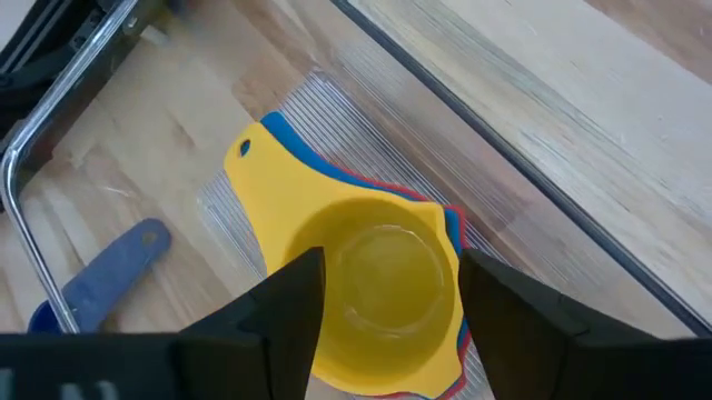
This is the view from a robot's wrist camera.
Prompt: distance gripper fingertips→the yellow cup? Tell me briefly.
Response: Looks like 65 millimeters.

